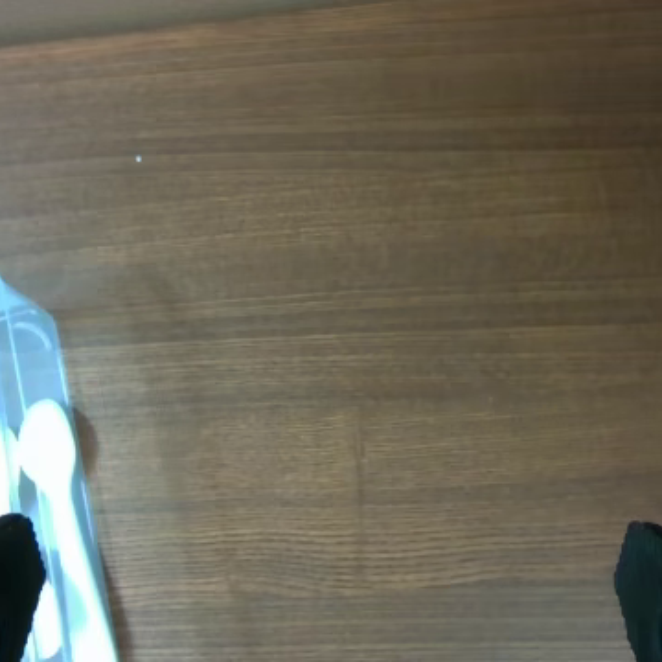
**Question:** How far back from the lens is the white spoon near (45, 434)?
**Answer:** 34.7 cm

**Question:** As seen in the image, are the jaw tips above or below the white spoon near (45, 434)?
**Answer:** below

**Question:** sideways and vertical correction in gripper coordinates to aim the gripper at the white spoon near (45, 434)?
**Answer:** 16.6 cm to the left and 12.9 cm down

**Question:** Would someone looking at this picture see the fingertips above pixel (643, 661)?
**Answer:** yes

